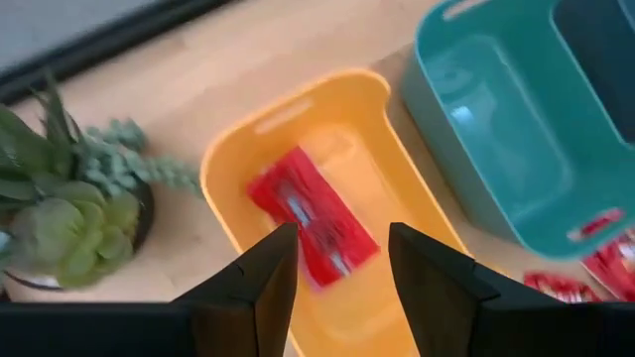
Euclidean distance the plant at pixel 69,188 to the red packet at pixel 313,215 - 0.165 m.
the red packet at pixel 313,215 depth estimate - 0.263 m.
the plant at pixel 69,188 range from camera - 0.199 m.
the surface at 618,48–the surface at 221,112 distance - 0.333 m.
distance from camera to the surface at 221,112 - 0.288 m.
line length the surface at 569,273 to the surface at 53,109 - 0.434 m.
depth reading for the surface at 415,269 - 0.085 m.
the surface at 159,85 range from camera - 0.286 m.
